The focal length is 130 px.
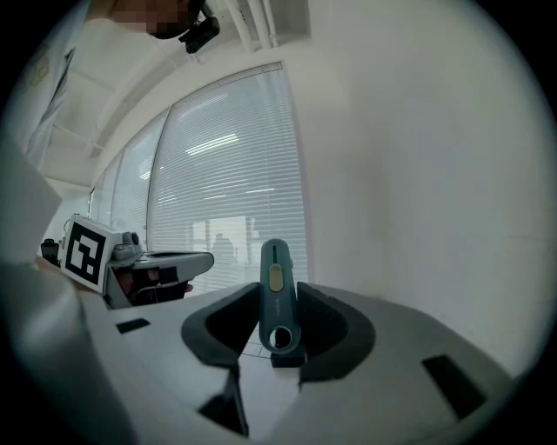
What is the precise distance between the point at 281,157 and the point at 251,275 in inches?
21.72

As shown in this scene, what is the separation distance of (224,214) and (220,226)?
62 mm

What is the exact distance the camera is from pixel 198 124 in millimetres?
680

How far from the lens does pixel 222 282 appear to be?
0.578 meters

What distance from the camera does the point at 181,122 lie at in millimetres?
724

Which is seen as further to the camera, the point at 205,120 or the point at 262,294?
the point at 205,120

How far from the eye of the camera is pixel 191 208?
2.091ft

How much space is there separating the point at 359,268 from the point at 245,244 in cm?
48.2

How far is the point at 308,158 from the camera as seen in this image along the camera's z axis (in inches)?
20.22

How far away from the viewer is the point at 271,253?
12.3 cm

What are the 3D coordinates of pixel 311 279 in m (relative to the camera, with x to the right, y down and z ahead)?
(0.128, 0.229, 0.484)

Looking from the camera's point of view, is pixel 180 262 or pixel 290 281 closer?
pixel 290 281

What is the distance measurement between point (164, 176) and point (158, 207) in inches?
8.30

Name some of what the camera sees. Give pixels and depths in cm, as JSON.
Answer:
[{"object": "teal utility knife", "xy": [277, 291], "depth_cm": 10.0}]

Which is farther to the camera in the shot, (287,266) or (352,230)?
(352,230)

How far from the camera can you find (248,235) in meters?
0.570

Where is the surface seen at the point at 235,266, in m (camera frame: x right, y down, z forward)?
(-0.199, 0.208, 0.572)

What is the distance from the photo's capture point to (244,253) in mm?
568
